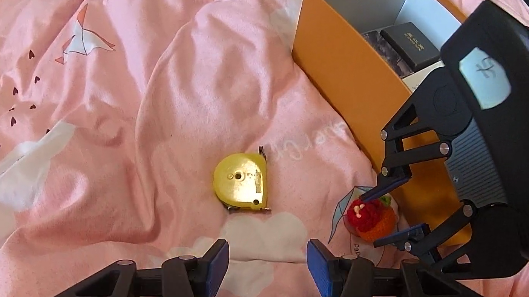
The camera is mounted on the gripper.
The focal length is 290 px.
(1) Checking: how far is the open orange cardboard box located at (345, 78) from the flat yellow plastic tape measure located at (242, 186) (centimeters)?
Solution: 15.0 centimeters
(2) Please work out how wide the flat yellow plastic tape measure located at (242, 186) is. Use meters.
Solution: 0.051 meters
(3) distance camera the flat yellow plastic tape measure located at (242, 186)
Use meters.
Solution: 0.265 meters
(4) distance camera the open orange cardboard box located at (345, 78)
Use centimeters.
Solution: 27.6 centimeters
